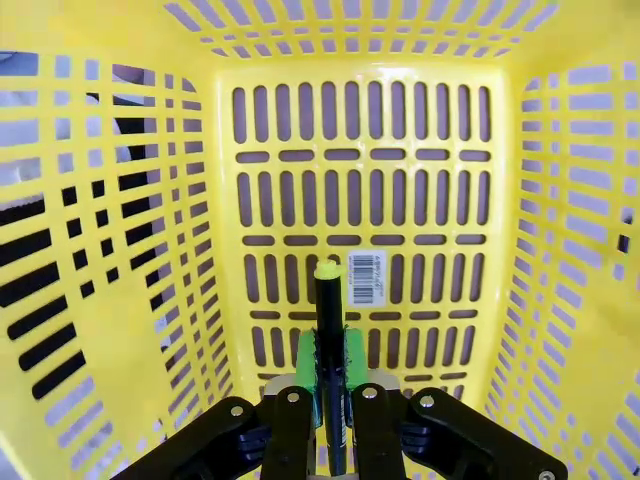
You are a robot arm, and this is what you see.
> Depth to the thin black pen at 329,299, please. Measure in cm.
13.2cm
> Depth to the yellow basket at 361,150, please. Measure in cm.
21.0cm
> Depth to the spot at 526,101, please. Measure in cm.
17.6cm
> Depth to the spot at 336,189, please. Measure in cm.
22.0cm
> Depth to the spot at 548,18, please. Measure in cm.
11.2cm
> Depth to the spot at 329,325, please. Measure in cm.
13.4cm
